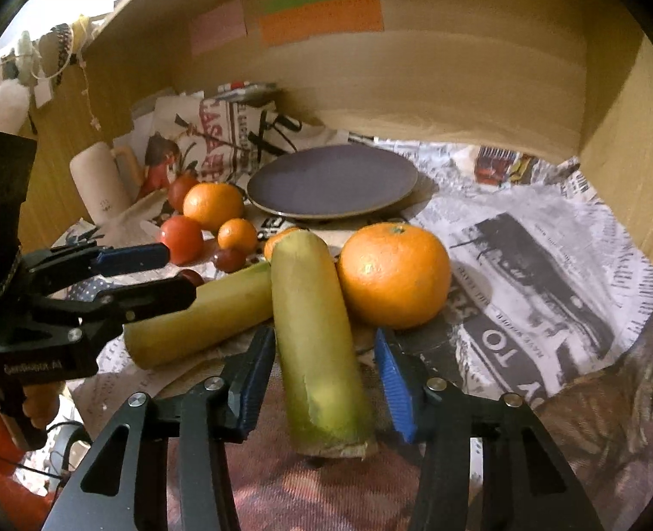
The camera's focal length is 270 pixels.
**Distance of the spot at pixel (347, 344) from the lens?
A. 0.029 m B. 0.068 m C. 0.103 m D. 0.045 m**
C. 0.103 m

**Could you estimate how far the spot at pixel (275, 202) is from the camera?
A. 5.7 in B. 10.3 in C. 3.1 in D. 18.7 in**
B. 10.3 in

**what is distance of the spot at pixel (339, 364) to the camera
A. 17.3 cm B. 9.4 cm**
B. 9.4 cm

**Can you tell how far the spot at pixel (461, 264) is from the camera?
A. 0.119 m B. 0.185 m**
B. 0.185 m

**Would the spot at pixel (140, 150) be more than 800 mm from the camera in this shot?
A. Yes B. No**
B. No

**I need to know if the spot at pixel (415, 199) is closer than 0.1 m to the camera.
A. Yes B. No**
B. No

